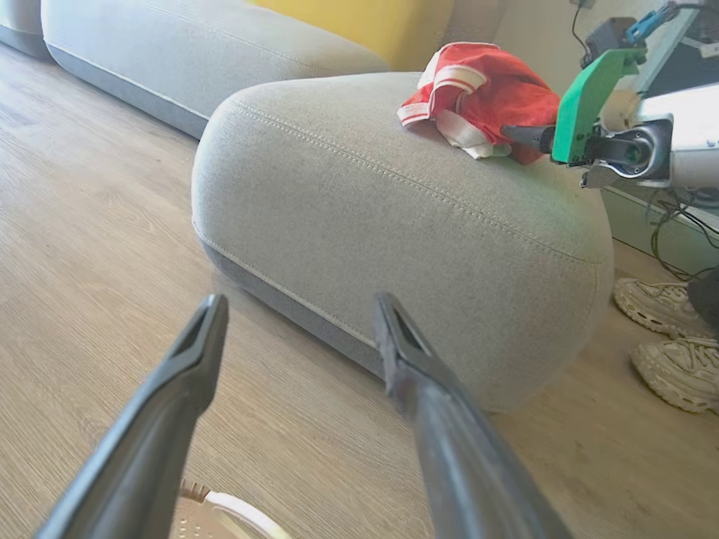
Range to pixel 2,307 (cm)?
I'd say 47.0cm.
Which one's nearer, pixel 250,260 or pixel 186,91?
Pixel 250,260 is the nearer one.
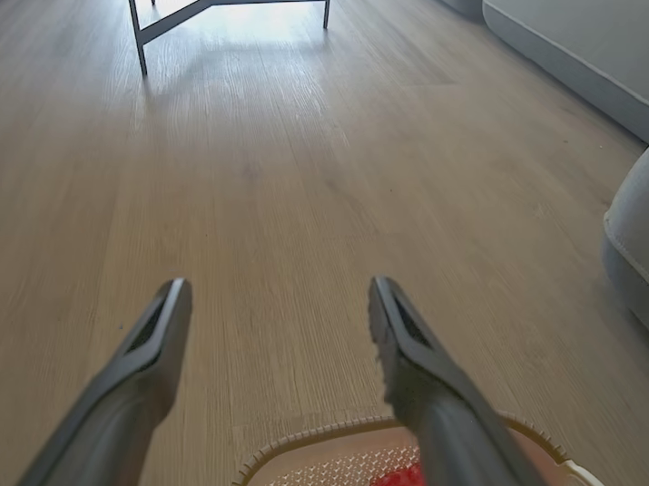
Range to pixel 310,121 (cm)?
I'd say 107.4cm.
Which one's nearer, pixel 378,34 or pixel 113,328?
Pixel 113,328 is the nearer one.
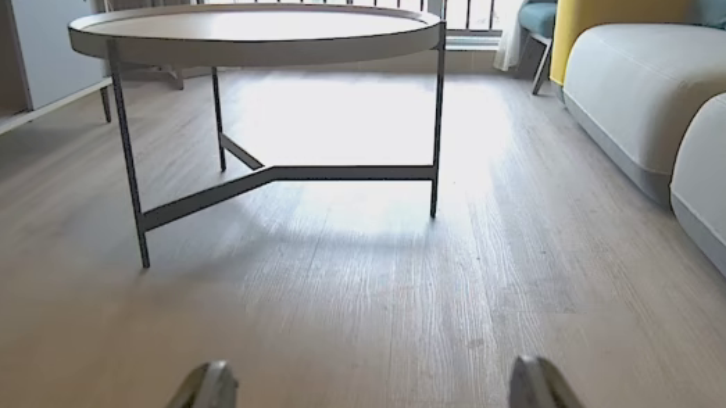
Range to pixel 15,203 (cm)?
I'd say 179.5cm.
Which one's nearer, pixel 363,121 or pixel 235,349?
Pixel 235,349 is the nearer one.
